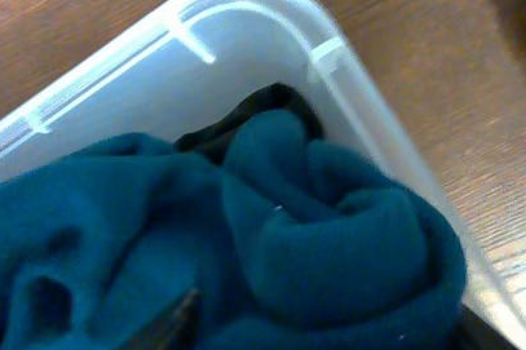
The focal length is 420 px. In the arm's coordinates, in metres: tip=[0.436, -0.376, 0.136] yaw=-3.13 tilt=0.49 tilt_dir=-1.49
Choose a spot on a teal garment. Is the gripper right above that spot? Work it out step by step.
Teal garment: pixel (315, 252)
Where the gripper would land: (314, 309)
Gap right in the picture ~ 0.001 m
Gap up in the picture ~ 0.016 m
Picture right, in the arm's axes = (cos(yaw), sin(yaw)) = (cos(-3.13), sin(-3.13)) = (-1.000, -0.012)
Picture up, in the arm's axes = (-sin(yaw), cos(yaw)) = (0.012, -1.000)
Move = gap right * picture right + gap up * picture up = 0.001 * (-1.000, -0.012) + 0.016 * (0.012, -1.000) = (-0.001, -0.016) m
Target = tip + move = (0.436, -0.376) + (-0.001, -0.016) = (0.435, -0.392) m
Distance to move = sqrt((-0.001)**2 + (-0.016)**2) = 0.016 m
Lined up (within 0.02 m)? 0.016 < 0.02, so yes
